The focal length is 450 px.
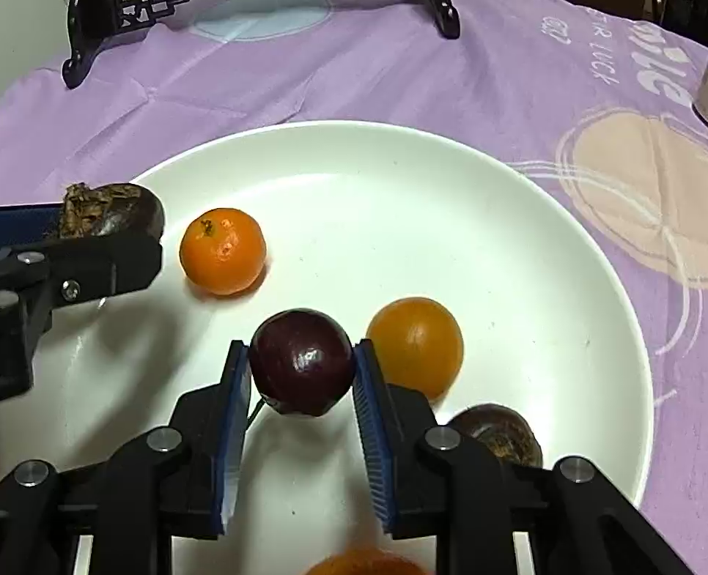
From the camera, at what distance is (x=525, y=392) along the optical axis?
0.166 m

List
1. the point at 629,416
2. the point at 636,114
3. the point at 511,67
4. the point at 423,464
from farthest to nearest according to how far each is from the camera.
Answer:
1. the point at 511,67
2. the point at 636,114
3. the point at 629,416
4. the point at 423,464

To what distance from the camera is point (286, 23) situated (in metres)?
0.382

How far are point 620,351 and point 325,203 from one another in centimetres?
15.1

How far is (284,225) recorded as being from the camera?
21.5 centimetres

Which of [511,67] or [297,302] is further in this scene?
[511,67]

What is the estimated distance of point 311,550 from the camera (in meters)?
0.137

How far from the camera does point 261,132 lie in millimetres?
216

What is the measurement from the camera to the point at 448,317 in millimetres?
152

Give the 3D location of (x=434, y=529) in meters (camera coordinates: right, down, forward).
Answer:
(0.014, 0.041, 0.067)

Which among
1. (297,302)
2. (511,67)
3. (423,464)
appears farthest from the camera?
(511,67)

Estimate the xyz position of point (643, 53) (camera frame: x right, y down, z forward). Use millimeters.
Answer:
(304, -223, 344)

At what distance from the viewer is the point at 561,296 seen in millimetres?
175

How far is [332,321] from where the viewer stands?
11.7 centimetres

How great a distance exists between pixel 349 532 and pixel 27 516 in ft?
0.373

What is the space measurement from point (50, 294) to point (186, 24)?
424 millimetres

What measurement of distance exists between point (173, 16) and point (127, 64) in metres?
0.078

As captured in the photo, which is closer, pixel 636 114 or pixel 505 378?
pixel 505 378

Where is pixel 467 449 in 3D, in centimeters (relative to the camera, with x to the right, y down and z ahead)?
(2.1, 2.9, 7.6)

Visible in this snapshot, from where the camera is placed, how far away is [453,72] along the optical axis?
315 millimetres

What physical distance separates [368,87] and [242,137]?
0.129 metres

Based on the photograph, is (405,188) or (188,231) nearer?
(188,231)

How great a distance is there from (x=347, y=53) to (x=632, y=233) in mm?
258
